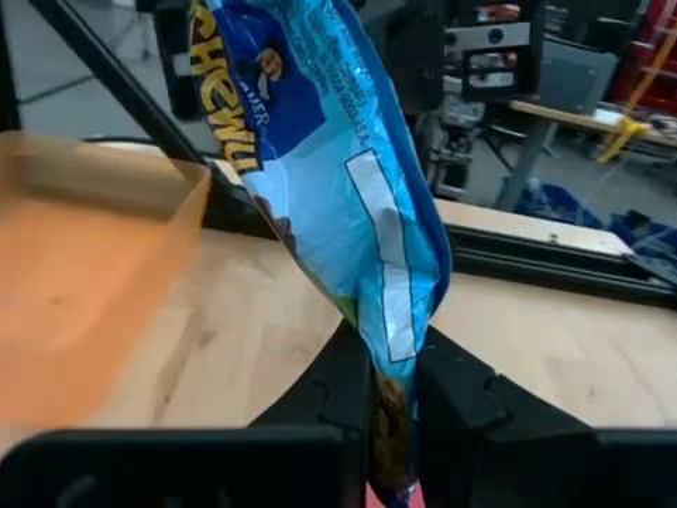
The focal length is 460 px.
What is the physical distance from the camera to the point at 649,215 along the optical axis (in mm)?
2989

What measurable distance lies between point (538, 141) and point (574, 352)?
2.112 m

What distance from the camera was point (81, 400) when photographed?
250 mm

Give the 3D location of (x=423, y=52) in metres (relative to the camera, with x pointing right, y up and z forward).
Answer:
(0.036, 0.086, 0.194)

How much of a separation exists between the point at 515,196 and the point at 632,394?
2.224 m

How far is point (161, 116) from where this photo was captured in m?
0.409

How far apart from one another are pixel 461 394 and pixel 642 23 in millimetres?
4735

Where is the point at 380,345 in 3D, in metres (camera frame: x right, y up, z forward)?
(0.008, -0.017, 0.083)

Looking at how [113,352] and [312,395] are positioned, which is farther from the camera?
[113,352]

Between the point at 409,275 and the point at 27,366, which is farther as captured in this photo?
the point at 27,366

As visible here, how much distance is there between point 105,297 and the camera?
1.135 ft

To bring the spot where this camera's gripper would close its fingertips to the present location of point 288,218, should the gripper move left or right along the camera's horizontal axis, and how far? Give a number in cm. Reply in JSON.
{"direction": "left", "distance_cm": 2.1}

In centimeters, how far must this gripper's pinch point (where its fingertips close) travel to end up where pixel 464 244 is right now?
41.7

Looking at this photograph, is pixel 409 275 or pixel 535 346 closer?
pixel 409 275

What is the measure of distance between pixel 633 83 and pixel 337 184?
14.576 ft

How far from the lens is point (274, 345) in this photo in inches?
13.31

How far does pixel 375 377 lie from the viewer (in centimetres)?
8.1

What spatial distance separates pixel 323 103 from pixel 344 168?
0.042 ft

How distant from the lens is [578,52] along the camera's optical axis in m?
1.817

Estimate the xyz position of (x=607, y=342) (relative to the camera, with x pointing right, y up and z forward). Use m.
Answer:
(0.253, -0.083, 0.424)

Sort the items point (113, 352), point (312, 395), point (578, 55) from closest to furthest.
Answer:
point (312, 395)
point (113, 352)
point (578, 55)

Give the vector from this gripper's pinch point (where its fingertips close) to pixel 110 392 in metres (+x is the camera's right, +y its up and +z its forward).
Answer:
(-0.150, -0.066, 0.167)

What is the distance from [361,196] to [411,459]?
4.8 cm

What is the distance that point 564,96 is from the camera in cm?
189.8

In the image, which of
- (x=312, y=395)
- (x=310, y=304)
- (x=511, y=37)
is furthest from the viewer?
(x=310, y=304)

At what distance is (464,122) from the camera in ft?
6.549

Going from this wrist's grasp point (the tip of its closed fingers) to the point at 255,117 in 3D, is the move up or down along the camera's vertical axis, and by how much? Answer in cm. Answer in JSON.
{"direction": "up", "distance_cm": 4.6}
